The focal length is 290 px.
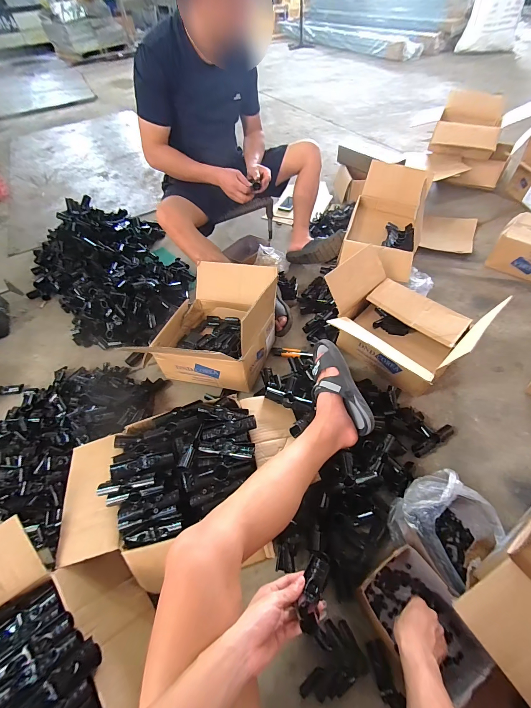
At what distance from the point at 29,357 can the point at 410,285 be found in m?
1.48

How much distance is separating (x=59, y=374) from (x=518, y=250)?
72.36 inches

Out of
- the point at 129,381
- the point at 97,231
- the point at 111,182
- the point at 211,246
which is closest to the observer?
the point at 129,381

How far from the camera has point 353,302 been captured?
0.97m

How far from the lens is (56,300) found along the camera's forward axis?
1.35m

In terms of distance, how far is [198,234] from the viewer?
1.09 meters

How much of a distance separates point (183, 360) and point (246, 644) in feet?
2.18

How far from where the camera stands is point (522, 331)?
3.434ft

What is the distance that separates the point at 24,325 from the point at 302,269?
1.23m

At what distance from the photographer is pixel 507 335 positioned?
1.02 m

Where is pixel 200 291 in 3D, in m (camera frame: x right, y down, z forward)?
(-0.240, -0.234, 1.102)

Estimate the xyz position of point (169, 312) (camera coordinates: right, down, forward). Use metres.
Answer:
(-0.378, -0.165, 1.172)

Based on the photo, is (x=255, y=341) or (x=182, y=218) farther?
(x=182, y=218)

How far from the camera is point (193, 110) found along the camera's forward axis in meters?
1.06

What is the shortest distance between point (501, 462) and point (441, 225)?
4.036 ft

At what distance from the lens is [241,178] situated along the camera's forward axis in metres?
1.09

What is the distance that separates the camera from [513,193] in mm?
1610

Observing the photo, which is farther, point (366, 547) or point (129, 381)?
point (129, 381)

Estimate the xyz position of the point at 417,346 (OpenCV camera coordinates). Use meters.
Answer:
(0.488, -0.022, 0.915)

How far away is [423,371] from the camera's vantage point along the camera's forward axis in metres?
0.77

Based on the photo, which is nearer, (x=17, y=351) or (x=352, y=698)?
(x=352, y=698)

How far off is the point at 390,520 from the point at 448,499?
0.462 feet

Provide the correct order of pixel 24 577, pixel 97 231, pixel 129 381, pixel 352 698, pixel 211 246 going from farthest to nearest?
pixel 97 231
pixel 211 246
pixel 129 381
pixel 24 577
pixel 352 698
